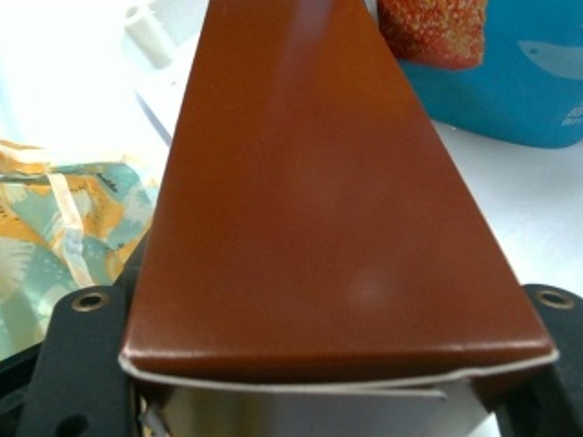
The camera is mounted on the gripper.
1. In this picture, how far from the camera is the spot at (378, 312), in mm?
61 mm
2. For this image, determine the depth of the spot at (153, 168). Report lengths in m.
0.215 m
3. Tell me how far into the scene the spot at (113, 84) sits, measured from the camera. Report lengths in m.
0.256 m
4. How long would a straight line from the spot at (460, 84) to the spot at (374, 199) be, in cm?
10.4 cm
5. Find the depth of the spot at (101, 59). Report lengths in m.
0.270 m
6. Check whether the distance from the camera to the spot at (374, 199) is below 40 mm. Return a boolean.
false
